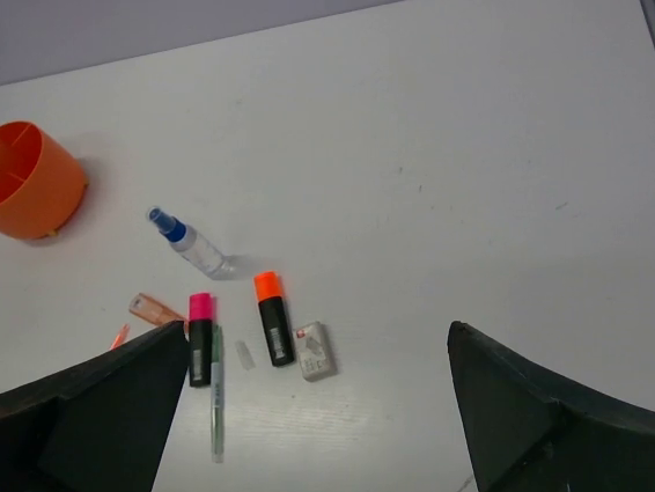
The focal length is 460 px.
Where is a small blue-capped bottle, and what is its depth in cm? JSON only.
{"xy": [189, 243], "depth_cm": 46.9}
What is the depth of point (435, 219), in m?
0.49
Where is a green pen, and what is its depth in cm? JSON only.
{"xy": [216, 365], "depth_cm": 49.1}
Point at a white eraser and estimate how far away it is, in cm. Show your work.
Position in the image: (315, 358)
Edge pixels: (306, 325), (320, 378)
Span in the image = sqrt((320 - 306)^2 + (378 - 325)^2) = 55 px
Actual span: about 5.5 cm
Distance = focal length * actual span / span in the image = 460 * 5.5 / 55 = 46.0 cm
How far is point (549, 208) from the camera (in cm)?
46.4
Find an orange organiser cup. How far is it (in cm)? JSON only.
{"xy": [19, 184], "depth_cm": 58.6}
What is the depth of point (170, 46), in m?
0.74
